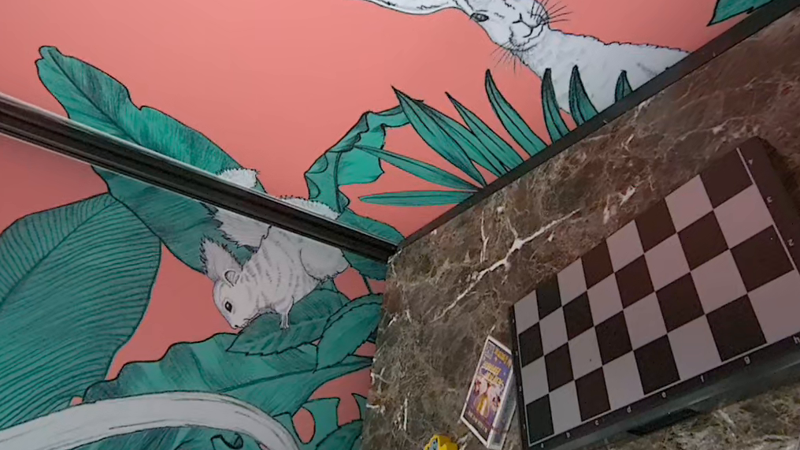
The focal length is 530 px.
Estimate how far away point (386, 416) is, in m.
0.752
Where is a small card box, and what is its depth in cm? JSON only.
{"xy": [490, 396], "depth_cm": 54.4}
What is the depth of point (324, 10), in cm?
53.8
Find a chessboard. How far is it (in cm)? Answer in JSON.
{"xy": [701, 310], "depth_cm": 36.6}
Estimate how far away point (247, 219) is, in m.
0.865
